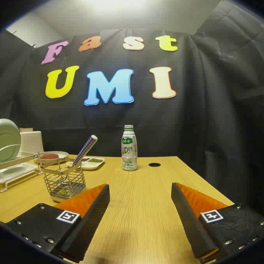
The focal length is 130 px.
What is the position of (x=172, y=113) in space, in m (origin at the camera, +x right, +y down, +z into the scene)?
(0.268, -0.141, 0.818)

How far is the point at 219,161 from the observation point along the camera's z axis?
622mm

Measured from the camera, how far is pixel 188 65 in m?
0.795

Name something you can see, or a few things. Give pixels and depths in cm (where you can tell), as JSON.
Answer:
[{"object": "green-and-white bottle", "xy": [129, 148], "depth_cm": 49.0}, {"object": "white wire dish rack", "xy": [6, 167]}, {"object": "pale green plate", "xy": [0, 140]}, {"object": "wire basket", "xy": [64, 182]}, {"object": "white divided tray", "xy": [89, 161], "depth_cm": 55.7}]

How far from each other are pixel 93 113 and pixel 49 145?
0.451 meters

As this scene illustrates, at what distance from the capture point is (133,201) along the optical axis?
0.246 metres

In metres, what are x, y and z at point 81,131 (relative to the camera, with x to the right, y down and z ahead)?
(-0.354, -0.009, 0.840)

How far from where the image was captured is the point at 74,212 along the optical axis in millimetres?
76

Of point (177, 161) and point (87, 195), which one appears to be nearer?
point (87, 195)

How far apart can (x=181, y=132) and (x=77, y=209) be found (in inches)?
32.27

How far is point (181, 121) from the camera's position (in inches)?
31.67

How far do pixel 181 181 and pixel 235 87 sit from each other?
0.657m

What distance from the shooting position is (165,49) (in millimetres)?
836

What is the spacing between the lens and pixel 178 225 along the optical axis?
0.152 metres

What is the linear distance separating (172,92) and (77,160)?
787 millimetres

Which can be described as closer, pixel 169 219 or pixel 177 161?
pixel 169 219

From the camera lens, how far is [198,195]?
10.1cm
